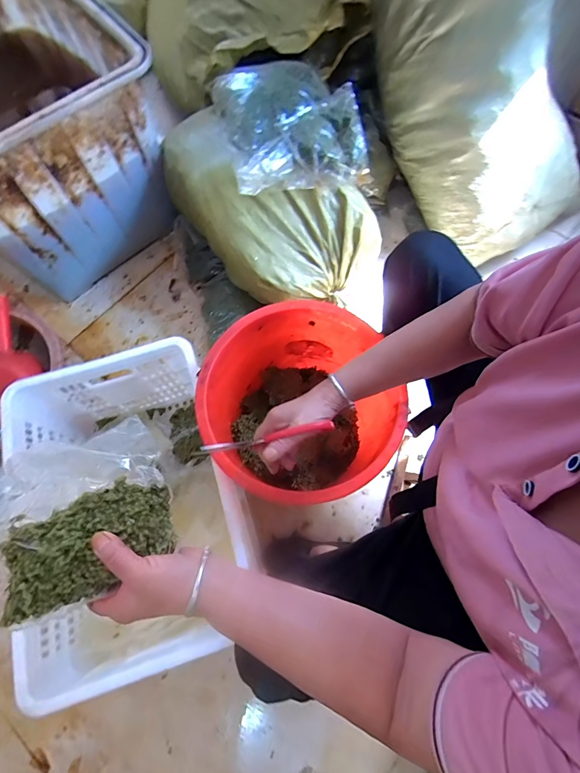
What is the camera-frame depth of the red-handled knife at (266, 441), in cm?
44.4
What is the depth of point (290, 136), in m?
0.751
